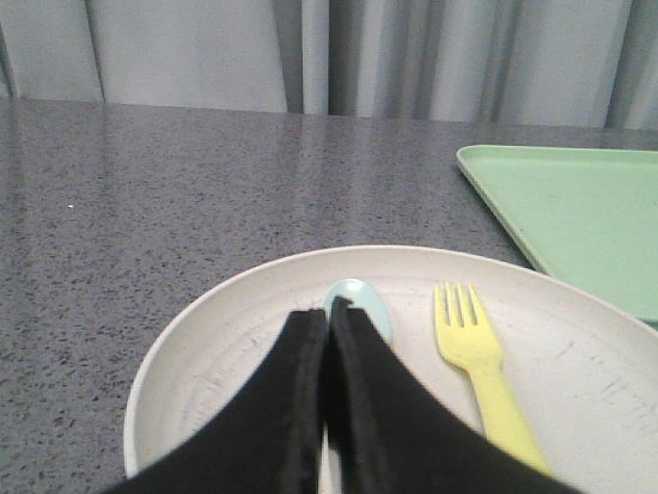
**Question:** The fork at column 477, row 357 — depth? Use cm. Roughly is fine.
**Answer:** 25 centimetres.

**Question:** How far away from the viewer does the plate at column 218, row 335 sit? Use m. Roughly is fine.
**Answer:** It's roughly 0.24 metres from the lens.

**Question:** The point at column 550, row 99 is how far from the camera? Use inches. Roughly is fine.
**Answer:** Looks like 25 inches.

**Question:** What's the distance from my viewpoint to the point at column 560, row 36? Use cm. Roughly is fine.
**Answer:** The point at column 560, row 36 sits about 59 centimetres away.

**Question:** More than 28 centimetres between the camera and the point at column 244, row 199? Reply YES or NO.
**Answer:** YES

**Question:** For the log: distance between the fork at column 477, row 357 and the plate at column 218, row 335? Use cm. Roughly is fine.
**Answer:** That's roughly 11 centimetres.

